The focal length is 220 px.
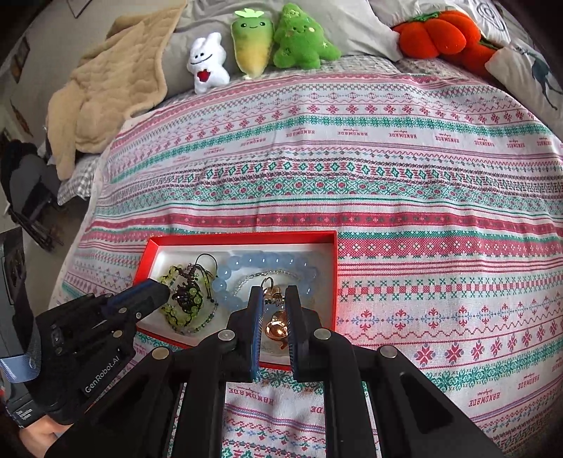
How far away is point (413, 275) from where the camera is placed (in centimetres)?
16.0

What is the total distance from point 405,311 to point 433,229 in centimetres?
8.4

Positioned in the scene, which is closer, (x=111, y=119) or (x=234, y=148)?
(x=234, y=148)

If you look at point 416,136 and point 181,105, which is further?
point 181,105

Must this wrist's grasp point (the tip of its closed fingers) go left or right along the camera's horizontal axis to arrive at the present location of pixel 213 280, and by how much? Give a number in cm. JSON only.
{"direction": "left", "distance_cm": 5.2}

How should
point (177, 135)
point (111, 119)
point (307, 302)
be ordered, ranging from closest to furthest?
point (307, 302) < point (177, 135) < point (111, 119)

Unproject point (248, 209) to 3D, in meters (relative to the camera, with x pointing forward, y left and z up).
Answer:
(0.241, 0.030, 0.033)

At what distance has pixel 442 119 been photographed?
21.0 centimetres

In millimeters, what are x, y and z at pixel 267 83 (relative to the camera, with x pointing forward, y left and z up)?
(333, 15, 291)

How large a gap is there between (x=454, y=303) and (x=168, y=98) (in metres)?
0.906

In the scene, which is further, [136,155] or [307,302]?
[136,155]

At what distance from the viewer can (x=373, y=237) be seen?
0.190 m

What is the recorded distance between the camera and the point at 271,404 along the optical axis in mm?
140

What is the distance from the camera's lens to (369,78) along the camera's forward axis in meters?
0.272

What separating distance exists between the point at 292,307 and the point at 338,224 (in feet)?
0.405

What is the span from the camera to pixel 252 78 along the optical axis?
46.0 centimetres

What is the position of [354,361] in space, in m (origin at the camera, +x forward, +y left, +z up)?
(0.061, -0.027, -0.042)

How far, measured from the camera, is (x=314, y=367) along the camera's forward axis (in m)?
0.065

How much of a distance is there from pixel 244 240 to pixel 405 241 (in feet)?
0.480

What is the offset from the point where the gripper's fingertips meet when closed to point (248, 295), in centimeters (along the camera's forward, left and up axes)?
(3.3, 2.2, -0.7)

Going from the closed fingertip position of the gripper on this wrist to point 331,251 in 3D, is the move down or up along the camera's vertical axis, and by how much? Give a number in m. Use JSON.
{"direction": "up", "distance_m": 0.027}

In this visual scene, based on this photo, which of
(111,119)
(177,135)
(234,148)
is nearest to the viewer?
(234,148)

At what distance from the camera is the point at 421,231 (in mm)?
171

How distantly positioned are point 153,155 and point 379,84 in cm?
45.6

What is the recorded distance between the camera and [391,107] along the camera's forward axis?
9.59 inches

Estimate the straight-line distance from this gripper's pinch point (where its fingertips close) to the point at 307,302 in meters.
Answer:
0.025

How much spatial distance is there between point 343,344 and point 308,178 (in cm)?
18.7
